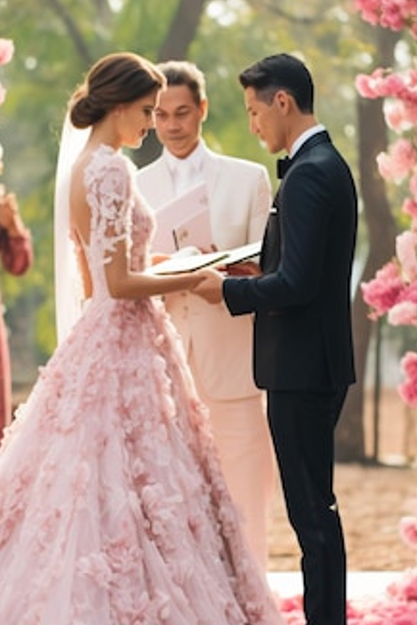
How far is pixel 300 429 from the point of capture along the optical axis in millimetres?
4725

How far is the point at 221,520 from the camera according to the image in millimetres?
4588

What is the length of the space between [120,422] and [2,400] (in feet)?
10.3

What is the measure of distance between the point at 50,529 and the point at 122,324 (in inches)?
25.5

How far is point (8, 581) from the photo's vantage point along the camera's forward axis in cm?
420

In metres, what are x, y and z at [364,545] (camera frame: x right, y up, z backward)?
(0.97, -1.45, -10.29)

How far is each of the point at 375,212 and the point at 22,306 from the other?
41.1 ft

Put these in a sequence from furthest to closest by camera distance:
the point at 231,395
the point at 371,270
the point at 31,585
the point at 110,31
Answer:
the point at 110,31 > the point at 371,270 > the point at 231,395 > the point at 31,585

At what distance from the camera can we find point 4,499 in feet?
14.3

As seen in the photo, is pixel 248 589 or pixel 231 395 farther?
pixel 231 395

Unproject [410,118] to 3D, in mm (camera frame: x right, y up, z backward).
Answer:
(757, 728, -6170)

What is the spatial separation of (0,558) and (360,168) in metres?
10.4

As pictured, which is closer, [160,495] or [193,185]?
[160,495]

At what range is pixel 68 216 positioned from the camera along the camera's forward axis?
15.3 feet

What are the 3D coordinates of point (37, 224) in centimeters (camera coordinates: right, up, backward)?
(-192, 99, -1836)

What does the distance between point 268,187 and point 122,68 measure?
1272 mm

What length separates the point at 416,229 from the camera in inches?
243

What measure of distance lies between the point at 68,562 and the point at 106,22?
14.7m

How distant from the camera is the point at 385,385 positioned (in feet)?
93.4

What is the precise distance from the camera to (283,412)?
4.75m

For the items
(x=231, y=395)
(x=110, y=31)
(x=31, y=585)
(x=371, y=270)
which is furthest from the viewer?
(x=110, y=31)

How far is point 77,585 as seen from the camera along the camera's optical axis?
414cm

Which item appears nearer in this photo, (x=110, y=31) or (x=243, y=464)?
(x=243, y=464)
